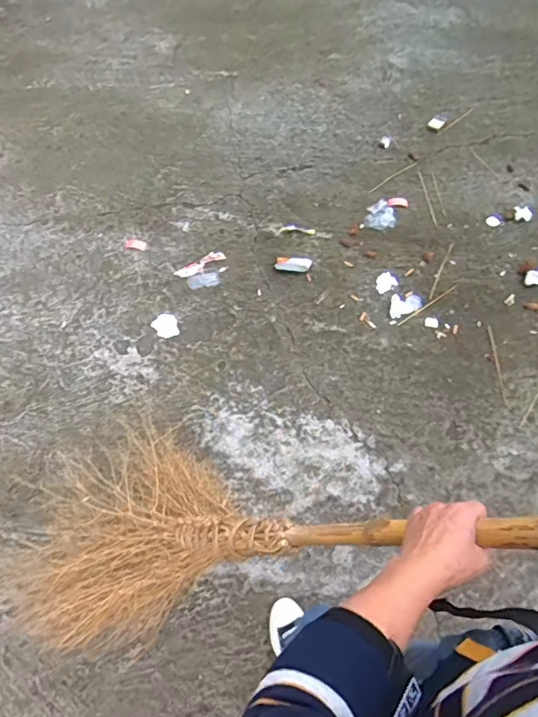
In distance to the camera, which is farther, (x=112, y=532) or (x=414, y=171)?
(x=414, y=171)

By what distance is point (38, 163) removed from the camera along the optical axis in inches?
90.88

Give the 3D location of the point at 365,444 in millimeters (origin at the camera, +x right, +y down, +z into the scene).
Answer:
(293, 262, 1480)

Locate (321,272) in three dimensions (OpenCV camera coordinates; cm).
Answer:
(20.4, -33.3, 187.3)

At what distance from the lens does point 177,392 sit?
62.64 inches

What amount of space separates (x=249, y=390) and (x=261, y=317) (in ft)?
0.995

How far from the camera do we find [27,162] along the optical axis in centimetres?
231.7

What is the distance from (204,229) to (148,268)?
0.980 ft

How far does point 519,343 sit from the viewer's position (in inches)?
65.65

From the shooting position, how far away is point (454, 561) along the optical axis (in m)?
0.452

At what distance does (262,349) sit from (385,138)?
1.424 m

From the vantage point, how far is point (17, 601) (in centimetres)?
126.5

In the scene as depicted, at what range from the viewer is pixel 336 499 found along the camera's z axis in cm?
139.5

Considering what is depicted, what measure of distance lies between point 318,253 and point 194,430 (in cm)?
87.6

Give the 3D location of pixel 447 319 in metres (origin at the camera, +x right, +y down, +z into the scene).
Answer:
(0.647, -0.141, 1.758)

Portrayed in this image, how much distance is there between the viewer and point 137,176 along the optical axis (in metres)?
2.233

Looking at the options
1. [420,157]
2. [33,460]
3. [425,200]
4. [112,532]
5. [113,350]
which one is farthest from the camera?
[420,157]

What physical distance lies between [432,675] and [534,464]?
1203mm

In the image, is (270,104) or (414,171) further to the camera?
(270,104)

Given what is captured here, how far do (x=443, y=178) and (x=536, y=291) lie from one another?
0.757 metres

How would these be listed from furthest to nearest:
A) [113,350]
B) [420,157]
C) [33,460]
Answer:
[420,157]
[113,350]
[33,460]

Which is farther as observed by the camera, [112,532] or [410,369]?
[410,369]

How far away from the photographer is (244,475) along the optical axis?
1.426 meters
